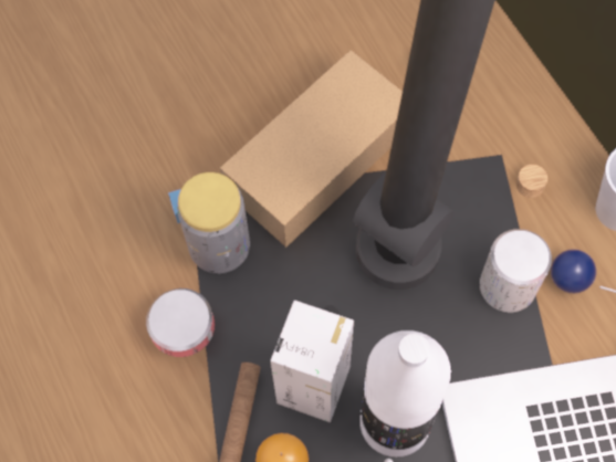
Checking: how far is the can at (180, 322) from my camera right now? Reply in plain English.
I'd estimate 1.38 m.
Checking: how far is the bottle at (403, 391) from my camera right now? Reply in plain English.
I'd estimate 1.11 m.
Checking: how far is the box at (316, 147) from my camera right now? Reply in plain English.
I'd estimate 1.43 m.
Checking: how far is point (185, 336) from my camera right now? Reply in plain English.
I'd estimate 1.37 m.
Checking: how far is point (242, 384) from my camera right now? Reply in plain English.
I'd estimate 1.36 m.
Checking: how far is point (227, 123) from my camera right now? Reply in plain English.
I'd estimate 1.54 m.
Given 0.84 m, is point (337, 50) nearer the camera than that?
No
